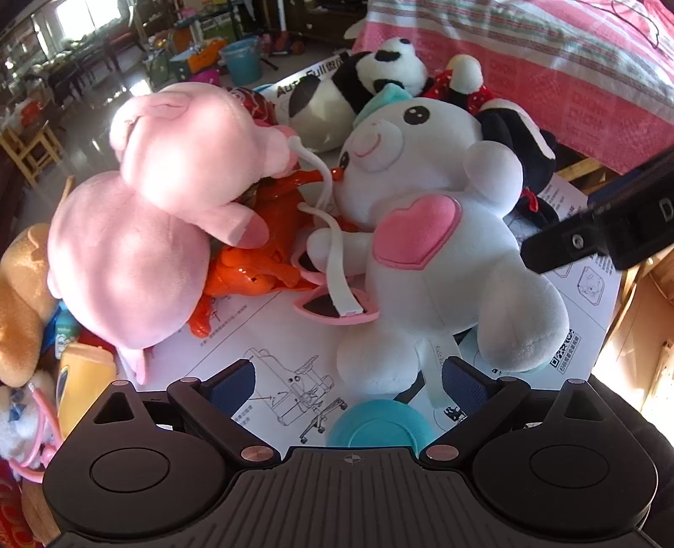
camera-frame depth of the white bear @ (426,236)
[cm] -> About 17.1 cm
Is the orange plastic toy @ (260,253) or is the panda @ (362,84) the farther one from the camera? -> The panda
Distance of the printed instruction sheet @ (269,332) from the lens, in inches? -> About 9.3 in
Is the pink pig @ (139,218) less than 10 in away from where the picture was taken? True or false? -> True
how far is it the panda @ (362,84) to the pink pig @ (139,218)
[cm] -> About 23.6 cm
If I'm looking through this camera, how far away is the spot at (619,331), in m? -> About 0.691 m
